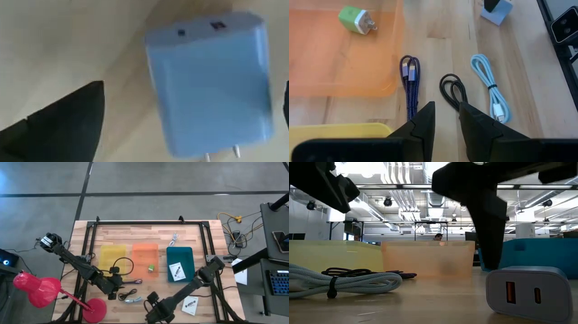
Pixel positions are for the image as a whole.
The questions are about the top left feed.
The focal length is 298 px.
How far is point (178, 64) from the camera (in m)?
0.099
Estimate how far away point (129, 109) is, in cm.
13.4
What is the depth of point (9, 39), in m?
0.117
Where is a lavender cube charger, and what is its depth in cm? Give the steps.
Location: (212, 84)
Endpoints: (158, 96), (268, 77)
Apparent size = √((268 − 158)² + (96 − 77)²) = 112 px
Actual size ≈ 3.9 cm
Distance = focal length × actual size / apparent size = 298 × 3.9 / 112 = 10.4 cm
